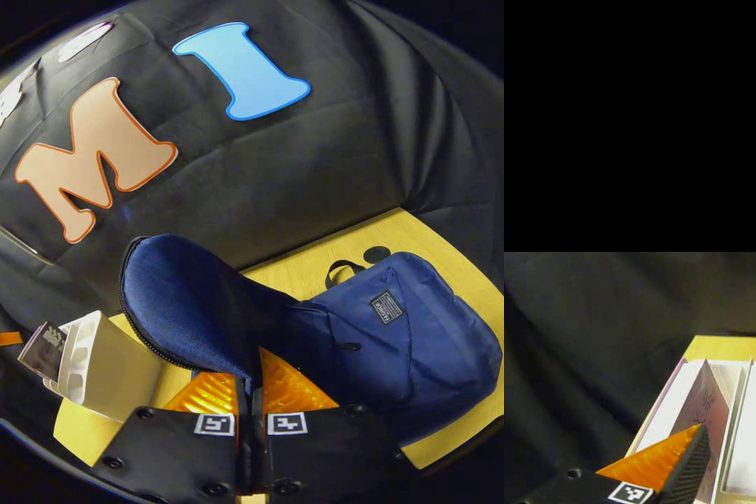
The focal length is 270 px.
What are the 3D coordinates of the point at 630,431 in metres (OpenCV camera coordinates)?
(-0.011, 0.193, 0.847)

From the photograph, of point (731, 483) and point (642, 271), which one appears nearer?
point (731, 483)

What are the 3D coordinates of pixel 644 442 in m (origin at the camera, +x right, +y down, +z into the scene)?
(0.008, 0.064, 0.233)

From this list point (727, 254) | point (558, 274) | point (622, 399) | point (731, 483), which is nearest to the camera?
point (731, 483)

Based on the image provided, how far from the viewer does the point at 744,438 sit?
0.200m

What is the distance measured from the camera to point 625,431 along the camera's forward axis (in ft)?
2.746

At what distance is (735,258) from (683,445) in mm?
402

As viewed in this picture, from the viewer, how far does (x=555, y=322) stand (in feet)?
1.992

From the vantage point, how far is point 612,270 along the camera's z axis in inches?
21.46

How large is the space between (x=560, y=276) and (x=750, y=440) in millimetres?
521

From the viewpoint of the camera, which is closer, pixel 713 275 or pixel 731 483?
pixel 731 483

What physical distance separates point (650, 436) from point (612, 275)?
446 mm

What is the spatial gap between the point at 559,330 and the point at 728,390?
44.1 cm

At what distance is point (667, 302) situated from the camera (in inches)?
23.67

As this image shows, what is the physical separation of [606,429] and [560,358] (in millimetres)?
271

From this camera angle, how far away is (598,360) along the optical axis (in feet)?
2.286

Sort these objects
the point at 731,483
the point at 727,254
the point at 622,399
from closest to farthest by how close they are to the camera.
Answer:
the point at 731,483
the point at 727,254
the point at 622,399

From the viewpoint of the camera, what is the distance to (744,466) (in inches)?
7.26

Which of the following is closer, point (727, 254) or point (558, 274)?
point (727, 254)

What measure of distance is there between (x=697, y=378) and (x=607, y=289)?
1.318 feet

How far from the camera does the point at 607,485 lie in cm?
9.8

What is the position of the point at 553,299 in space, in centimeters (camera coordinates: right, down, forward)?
(-19.2, -17.7, 57.0)

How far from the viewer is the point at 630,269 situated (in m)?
0.534
